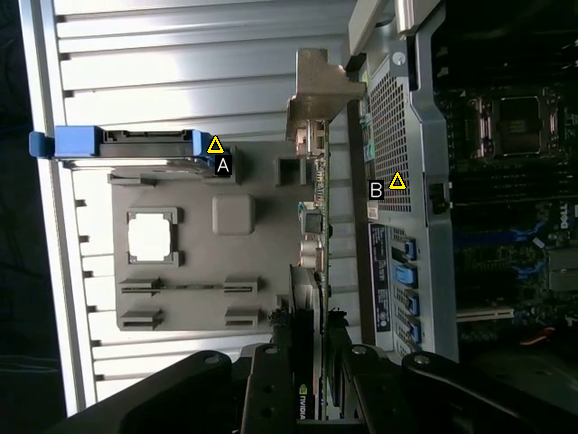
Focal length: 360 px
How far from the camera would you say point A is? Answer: approximately 0.269 m
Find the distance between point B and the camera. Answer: approximately 0.277 m
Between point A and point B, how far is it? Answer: approximately 0.143 m
